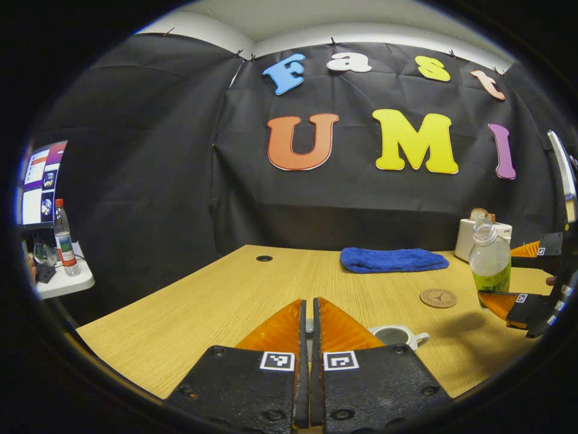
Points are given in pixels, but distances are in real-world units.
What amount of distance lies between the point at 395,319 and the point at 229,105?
1167 mm

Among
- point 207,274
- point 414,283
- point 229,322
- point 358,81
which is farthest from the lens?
point 358,81

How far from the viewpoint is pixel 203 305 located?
0.312 metres

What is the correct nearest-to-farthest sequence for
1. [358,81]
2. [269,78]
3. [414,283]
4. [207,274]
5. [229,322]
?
1. [229,322]
2. [414,283]
3. [207,274]
4. [358,81]
5. [269,78]

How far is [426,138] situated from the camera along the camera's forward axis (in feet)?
1.779

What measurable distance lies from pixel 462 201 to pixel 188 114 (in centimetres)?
124.1

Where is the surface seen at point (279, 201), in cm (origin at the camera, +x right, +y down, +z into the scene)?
(-3.8, -7.2, 76.5)

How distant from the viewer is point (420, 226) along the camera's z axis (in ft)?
1.913

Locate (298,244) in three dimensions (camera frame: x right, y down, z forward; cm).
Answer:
(3.9, 12.5, 76.2)

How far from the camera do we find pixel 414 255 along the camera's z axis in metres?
0.492

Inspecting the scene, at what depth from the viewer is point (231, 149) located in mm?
826

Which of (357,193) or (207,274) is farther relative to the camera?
(357,193)

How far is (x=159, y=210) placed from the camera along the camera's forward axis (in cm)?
65.8

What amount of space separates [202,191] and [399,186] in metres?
0.823

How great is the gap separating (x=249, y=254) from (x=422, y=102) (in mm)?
1007

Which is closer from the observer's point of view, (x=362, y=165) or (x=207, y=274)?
(x=207, y=274)

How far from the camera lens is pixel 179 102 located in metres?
0.637

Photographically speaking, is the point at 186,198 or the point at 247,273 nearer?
the point at 247,273

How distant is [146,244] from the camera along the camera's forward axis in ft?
2.008

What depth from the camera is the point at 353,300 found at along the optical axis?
1.117ft

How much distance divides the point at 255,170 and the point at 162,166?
412mm

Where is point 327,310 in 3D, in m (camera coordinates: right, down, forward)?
(0.026, 0.075, 0.119)

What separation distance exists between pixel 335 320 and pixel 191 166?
0.872 metres
